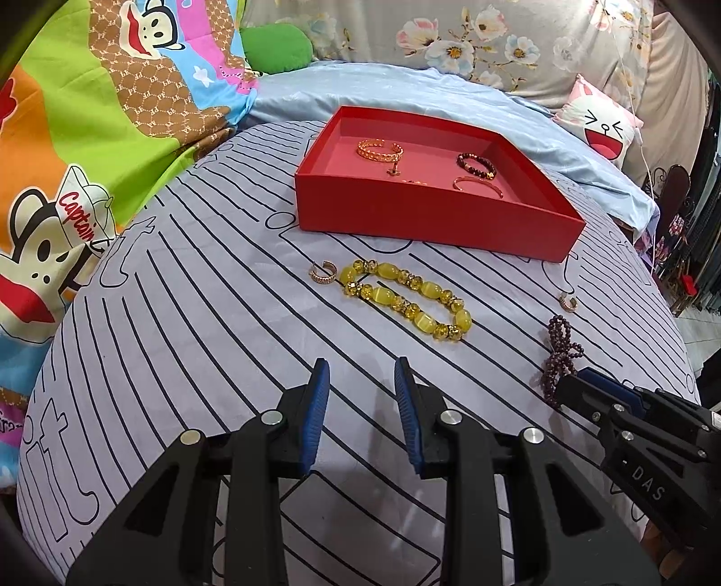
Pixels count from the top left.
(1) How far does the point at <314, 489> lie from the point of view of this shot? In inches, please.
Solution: 4.0
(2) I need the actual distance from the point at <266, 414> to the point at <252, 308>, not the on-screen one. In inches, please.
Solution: 3.9
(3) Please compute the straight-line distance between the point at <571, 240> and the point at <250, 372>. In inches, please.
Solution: 10.5
